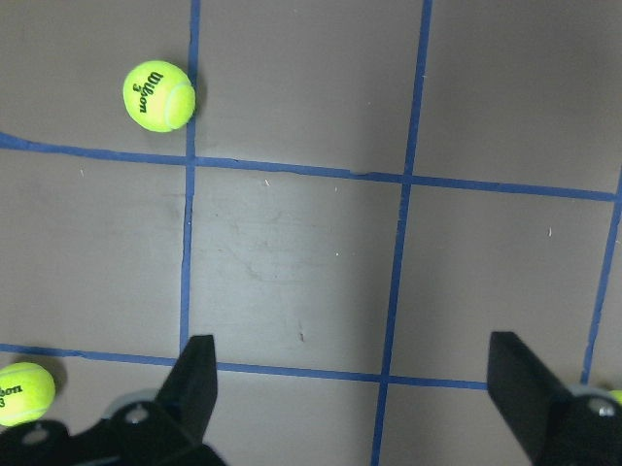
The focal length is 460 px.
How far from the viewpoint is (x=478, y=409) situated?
550 millimetres

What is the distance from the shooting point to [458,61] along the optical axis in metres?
0.477

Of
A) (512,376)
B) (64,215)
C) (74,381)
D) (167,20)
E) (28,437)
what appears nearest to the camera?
(28,437)

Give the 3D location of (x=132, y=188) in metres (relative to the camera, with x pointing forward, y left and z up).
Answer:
(0.499, 0.204, 0.047)

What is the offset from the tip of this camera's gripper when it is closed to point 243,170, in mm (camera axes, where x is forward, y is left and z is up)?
(337, 94, 105)

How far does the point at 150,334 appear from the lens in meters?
0.530

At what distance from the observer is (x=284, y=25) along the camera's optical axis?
1.541ft

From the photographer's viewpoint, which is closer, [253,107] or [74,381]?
[253,107]

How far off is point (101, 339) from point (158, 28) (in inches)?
13.89

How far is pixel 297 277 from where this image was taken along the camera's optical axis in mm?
519

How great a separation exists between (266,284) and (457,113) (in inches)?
11.10

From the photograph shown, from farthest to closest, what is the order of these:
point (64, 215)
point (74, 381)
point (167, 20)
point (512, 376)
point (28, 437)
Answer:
point (74, 381) > point (64, 215) > point (167, 20) > point (512, 376) > point (28, 437)

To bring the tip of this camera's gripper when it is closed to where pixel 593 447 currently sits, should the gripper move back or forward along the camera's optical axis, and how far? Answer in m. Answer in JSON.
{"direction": "back", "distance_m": 0.075}

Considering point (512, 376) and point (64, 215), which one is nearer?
point (512, 376)

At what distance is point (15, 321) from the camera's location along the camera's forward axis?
526 millimetres

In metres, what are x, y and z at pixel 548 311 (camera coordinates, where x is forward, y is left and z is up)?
(0.528, -0.267, -0.093)

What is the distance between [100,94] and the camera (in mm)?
481

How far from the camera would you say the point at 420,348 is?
1.756 ft

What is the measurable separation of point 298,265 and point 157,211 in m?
0.167

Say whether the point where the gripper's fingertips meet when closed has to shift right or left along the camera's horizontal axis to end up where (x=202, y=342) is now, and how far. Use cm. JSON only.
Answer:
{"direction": "left", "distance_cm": 4.6}

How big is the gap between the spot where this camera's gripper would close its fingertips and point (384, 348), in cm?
39.4

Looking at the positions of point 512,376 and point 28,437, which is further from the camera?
point 512,376

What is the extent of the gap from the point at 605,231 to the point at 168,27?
0.525m

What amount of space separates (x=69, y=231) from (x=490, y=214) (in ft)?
1.541

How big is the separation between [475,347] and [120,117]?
47.6 cm

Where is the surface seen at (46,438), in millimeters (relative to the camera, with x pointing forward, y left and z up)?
(91, 55, -42)

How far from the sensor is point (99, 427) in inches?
3.85
